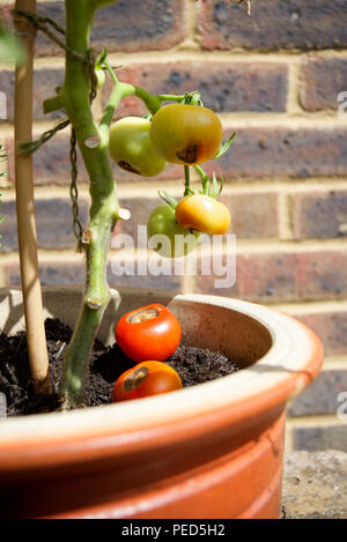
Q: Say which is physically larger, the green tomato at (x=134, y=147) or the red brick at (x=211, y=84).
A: Looks like the red brick.
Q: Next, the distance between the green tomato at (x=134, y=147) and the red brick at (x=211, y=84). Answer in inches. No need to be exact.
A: Somewhere around 12 in.
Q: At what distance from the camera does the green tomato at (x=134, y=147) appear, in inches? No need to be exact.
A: Roughly 28 in from the viewpoint.
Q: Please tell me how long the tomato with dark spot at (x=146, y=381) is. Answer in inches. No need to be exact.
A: It comes to about 2 in.
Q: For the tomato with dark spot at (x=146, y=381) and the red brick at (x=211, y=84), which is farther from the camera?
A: That would be the red brick.
